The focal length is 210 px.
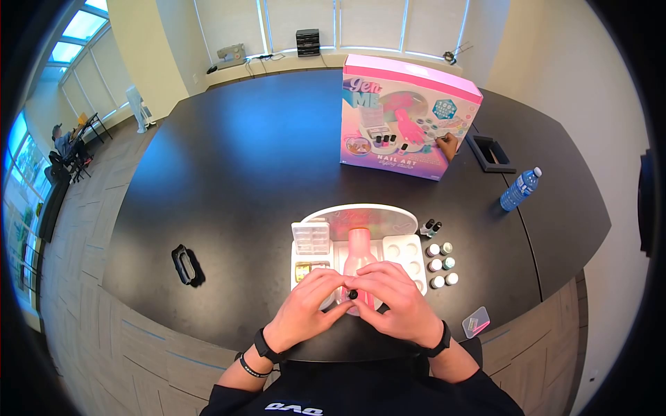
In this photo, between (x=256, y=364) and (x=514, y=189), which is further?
(x=514, y=189)

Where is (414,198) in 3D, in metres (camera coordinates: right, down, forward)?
(0.243, -0.013, 0.581)

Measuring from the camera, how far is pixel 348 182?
61.9 cm

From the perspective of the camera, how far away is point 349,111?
1.508ft

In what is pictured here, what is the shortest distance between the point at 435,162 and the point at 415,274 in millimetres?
311

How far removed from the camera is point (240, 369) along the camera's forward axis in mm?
256

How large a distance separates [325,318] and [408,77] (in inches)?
18.13

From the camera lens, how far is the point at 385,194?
59.2cm

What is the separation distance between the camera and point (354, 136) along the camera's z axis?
0.52 metres

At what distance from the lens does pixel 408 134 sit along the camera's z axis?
0.48 m

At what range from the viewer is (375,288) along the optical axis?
24.6cm

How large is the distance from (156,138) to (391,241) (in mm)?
2759

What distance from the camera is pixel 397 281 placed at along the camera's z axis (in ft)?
0.85

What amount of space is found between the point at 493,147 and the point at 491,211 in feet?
1.28

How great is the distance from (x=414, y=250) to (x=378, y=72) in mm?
386

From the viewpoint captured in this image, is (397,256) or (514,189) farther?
(514,189)

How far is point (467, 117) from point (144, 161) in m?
3.04

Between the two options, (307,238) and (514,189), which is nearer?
(307,238)

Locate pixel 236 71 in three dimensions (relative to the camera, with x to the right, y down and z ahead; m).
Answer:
(-1.127, -1.595, 2.035)

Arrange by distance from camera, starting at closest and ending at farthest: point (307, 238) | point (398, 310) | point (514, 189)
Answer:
point (398, 310), point (307, 238), point (514, 189)

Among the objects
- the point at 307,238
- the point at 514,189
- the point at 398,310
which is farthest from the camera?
the point at 514,189

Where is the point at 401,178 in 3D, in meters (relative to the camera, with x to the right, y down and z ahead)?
(0.213, -0.074, 0.604)

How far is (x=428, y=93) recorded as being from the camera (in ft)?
1.21
